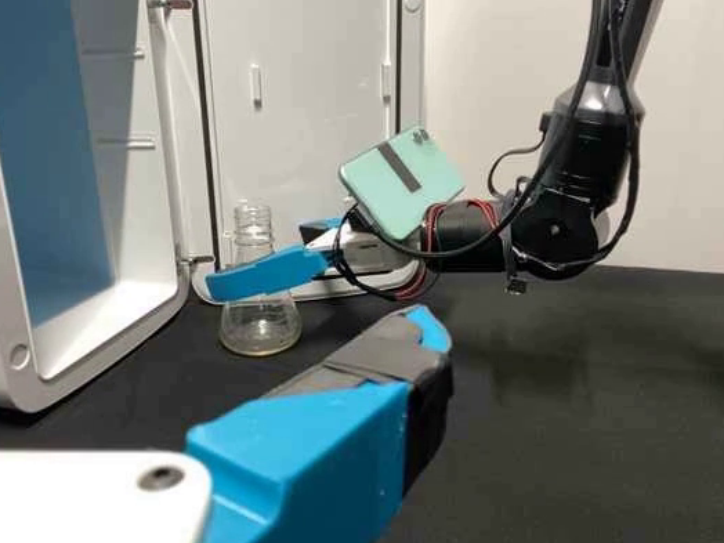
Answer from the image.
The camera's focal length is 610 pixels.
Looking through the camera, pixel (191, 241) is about 63.6cm away.
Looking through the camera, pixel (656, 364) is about 54.7cm away.
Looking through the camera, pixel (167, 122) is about 59.7cm away.
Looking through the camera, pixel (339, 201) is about 67.0cm away.
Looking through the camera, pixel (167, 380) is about 51.7cm away.
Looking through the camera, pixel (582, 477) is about 40.2cm away.
